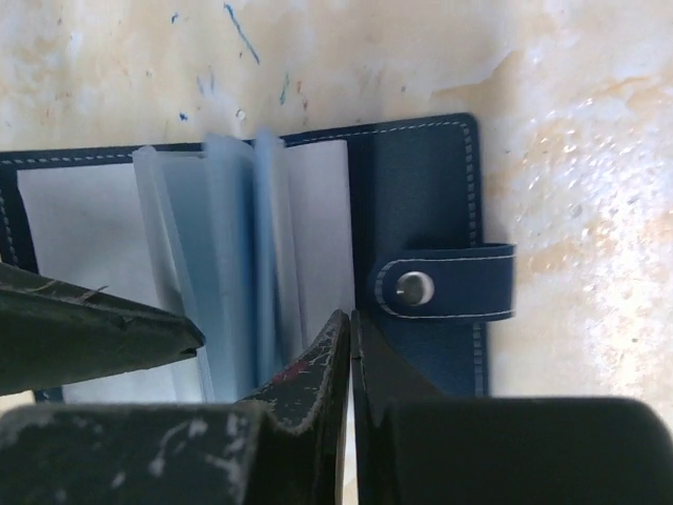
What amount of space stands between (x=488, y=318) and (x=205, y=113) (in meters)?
0.13

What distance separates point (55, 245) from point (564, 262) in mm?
177

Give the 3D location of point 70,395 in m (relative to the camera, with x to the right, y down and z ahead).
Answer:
(-0.104, 0.056, 0.183)

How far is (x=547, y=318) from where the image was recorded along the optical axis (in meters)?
0.14

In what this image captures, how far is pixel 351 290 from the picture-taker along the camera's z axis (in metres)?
0.16

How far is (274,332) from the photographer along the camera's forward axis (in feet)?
0.48

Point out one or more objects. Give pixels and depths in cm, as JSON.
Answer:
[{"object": "snap strap", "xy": [449, 285], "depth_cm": 13.8}]

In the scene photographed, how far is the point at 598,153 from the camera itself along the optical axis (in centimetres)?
12.9

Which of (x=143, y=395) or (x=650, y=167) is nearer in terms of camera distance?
(x=650, y=167)

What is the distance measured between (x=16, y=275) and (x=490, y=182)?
5.03 inches

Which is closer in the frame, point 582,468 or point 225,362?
point 582,468

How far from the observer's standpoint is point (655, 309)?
13.0cm

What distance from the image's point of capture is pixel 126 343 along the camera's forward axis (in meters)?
0.11

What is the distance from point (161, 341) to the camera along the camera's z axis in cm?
11.5

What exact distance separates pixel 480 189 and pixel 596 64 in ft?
0.16

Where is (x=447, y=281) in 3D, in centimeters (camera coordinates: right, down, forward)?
(3.4, 0.9, 13.8)

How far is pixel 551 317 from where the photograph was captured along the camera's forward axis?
141mm

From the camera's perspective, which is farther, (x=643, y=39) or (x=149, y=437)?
(x=643, y=39)
